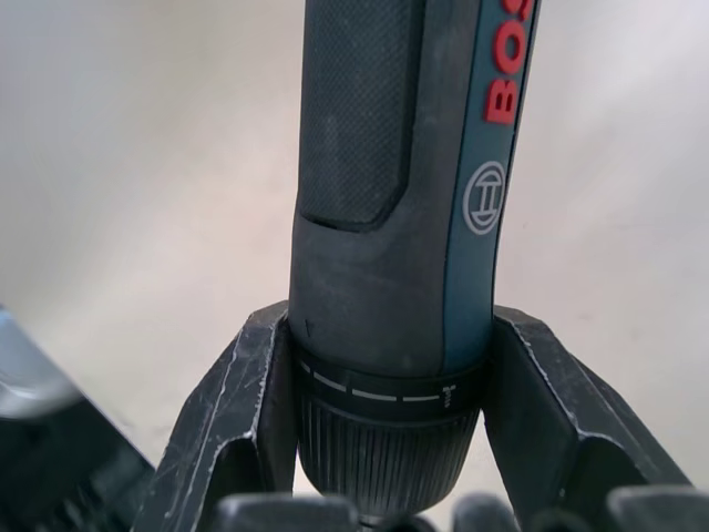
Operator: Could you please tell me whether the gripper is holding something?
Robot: Yes, it is.
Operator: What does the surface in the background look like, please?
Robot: It is a plain, pale, off-white surface that looks blurry.
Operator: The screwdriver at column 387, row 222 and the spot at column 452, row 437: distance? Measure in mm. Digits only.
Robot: 42
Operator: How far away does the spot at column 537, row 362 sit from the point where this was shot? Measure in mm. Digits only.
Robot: 67
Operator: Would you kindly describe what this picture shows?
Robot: A dark grey and blue Bosch power tool with a ribbed black collar is held between two black gripper fingers against a pale background, with a blurry dark and silvery object at the lower left.
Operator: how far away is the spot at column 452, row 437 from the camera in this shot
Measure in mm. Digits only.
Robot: 78
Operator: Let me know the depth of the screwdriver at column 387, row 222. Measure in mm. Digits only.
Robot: 63
